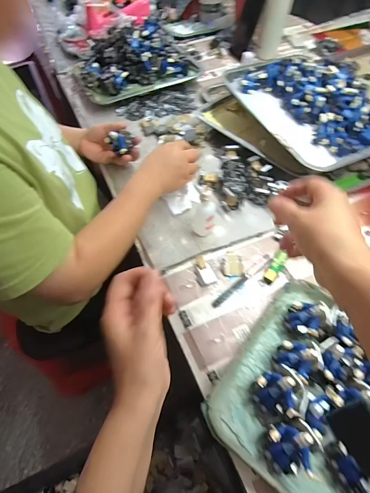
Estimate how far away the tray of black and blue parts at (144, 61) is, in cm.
77.3
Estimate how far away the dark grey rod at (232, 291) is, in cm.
47.5
